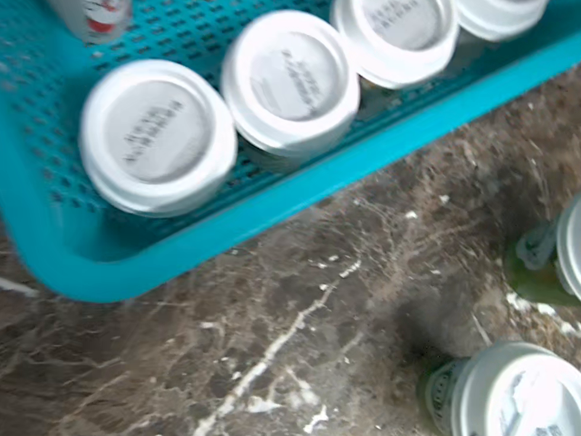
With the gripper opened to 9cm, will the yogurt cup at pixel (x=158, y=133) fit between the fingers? yes
